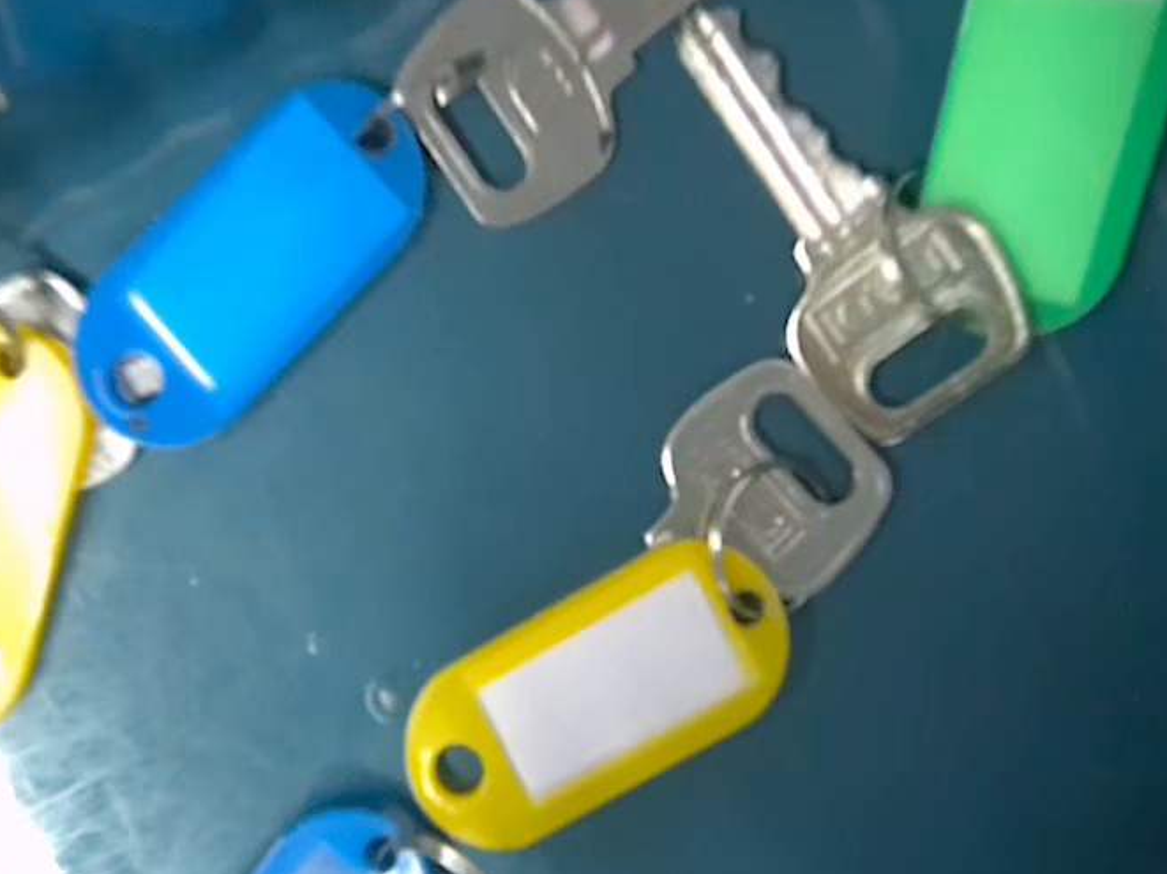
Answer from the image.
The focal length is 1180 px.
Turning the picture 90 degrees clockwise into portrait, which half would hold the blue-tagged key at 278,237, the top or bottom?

top

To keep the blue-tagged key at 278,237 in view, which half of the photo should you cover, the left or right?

right

